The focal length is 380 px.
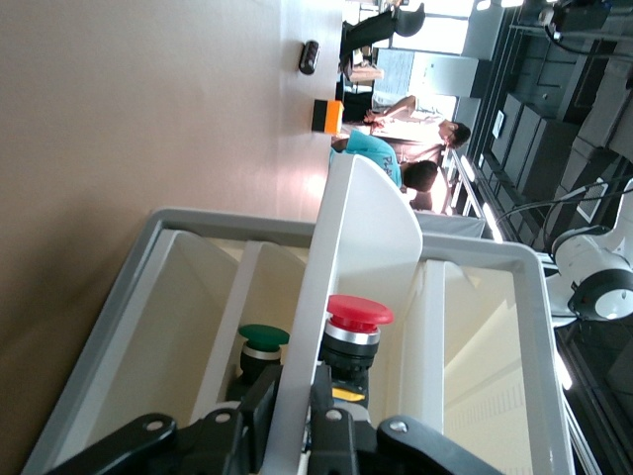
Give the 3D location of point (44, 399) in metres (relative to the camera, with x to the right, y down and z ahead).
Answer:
(-0.157, 0.090, 0.216)

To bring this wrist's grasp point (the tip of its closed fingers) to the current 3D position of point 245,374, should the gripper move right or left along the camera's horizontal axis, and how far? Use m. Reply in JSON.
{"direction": "left", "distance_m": 0.043}

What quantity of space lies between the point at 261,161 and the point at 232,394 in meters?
0.39

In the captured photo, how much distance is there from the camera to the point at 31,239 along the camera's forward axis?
0.19 meters

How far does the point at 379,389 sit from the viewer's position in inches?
11.01

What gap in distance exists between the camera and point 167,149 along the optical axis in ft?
1.01

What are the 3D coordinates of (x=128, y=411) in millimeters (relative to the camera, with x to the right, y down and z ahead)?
(-131, 116, 260)

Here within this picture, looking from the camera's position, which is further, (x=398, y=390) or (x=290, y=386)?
(x=398, y=390)

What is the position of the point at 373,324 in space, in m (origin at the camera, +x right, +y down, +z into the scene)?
(0.028, 0.044, 0.203)

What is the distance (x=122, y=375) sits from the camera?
0.25 m

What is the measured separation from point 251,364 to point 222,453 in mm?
185

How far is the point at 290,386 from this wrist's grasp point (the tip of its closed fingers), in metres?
0.02

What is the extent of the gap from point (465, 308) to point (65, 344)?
0.940ft

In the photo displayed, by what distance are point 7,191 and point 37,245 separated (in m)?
0.03

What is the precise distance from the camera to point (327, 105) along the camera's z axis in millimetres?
970

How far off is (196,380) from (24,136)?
0.25m

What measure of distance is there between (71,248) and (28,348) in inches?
2.24

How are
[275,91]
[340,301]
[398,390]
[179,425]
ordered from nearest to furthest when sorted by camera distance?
[340,301], [398,390], [179,425], [275,91]

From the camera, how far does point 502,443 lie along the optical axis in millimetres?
263

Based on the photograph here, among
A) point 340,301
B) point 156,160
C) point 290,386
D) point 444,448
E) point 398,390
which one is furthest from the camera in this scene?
point 156,160

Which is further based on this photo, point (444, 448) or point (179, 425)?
point (179, 425)

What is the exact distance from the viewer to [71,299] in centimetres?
22.6

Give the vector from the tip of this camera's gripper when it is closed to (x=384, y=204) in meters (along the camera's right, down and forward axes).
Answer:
(0.049, -0.084, 0.064)

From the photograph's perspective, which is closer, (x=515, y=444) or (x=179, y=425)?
(x=515, y=444)

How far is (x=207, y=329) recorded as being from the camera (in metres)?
0.36

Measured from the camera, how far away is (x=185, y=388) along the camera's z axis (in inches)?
13.27

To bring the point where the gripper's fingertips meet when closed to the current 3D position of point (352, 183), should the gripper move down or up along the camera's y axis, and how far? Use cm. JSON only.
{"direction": "up", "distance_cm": 9.4}
